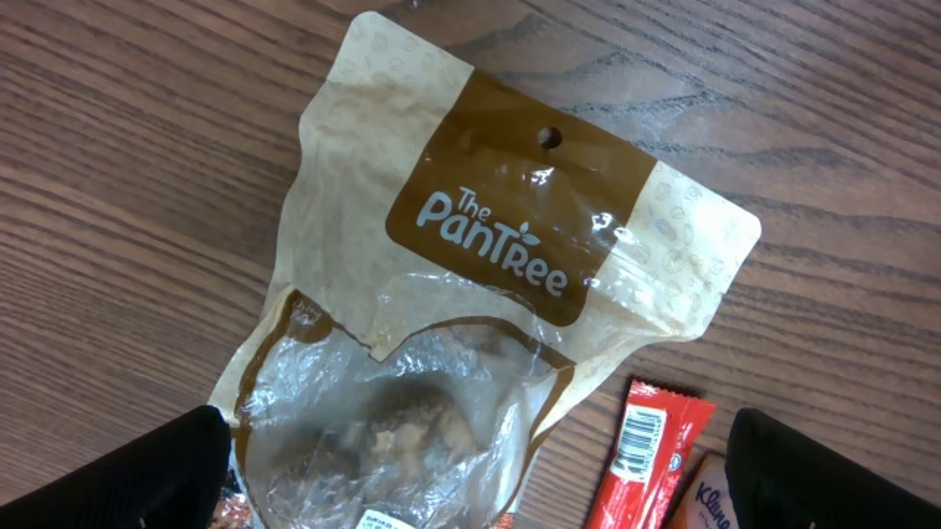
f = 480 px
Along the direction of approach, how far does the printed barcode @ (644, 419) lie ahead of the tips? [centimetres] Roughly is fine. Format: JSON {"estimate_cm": 7}
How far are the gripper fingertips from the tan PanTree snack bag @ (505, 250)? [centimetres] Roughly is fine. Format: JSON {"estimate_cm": 7}
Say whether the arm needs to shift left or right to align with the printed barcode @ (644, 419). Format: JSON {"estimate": "right"}
